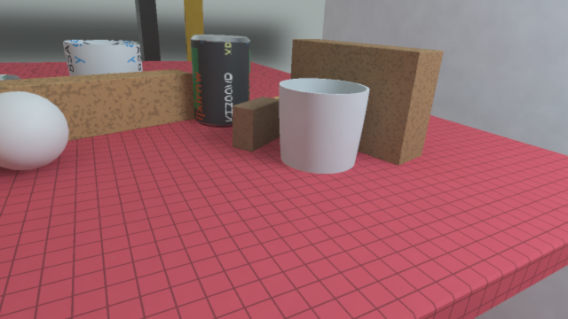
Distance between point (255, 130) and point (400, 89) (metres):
0.15
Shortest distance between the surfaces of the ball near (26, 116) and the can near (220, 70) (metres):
0.16
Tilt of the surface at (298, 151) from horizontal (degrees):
85
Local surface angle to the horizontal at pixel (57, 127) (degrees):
79
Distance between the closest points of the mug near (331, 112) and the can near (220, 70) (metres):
0.08
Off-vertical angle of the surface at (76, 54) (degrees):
1
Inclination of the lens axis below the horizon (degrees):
22
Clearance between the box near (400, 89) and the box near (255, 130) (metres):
0.04
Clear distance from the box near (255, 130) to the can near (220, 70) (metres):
0.04
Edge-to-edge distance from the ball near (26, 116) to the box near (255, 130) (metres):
0.15
